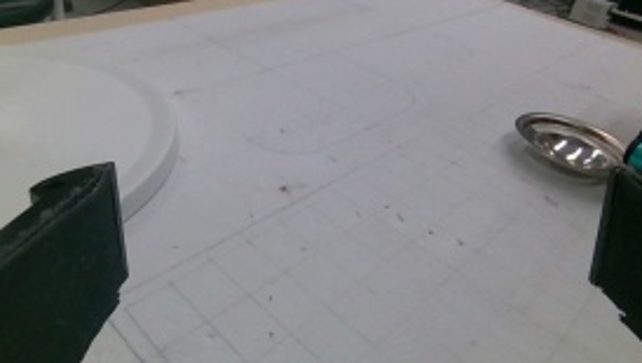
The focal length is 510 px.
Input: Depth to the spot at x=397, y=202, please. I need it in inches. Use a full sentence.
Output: Relative to the camera, the spot at x=397, y=202 sits at a depth of 10in.
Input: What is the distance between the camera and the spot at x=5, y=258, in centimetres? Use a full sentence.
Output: Looking through the camera, the spot at x=5, y=258 is about 6cm away.
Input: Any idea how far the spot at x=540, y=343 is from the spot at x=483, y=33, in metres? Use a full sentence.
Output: The Euclidean distance from the spot at x=540, y=343 to the spot at x=483, y=33 measures 0.42m.
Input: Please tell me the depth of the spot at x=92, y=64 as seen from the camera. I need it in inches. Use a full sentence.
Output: The range from the camera to the spot at x=92, y=64 is 13in.
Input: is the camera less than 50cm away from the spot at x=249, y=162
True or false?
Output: True.
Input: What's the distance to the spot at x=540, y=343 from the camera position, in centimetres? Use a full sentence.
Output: The spot at x=540, y=343 has a depth from the camera of 20cm.
